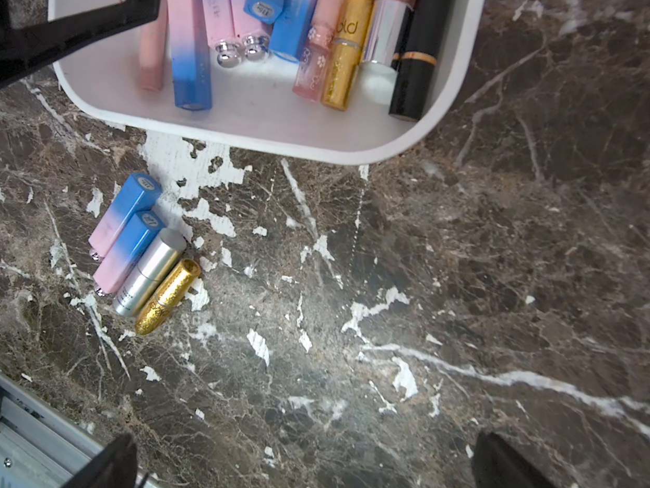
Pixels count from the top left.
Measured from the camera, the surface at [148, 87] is 24.3 cm away.
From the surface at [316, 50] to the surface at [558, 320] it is 20.7 cm.
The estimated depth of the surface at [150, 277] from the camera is 26.4 cm.
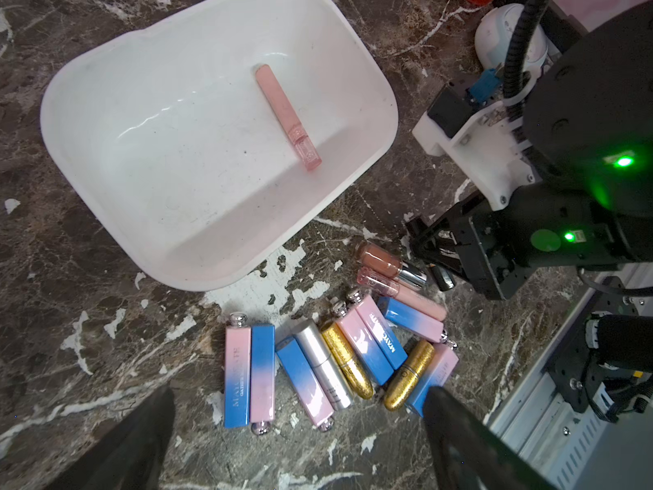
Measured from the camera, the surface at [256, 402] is 21.3 cm away.
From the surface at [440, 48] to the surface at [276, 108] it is 26.8 cm.
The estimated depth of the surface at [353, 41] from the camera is 24.3 cm.
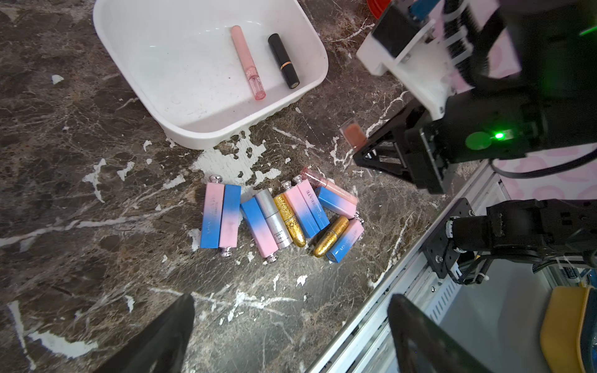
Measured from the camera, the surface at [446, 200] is 46.9 cm away.
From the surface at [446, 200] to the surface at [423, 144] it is 39.0 cm.
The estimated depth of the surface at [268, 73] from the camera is 32.7 cm.
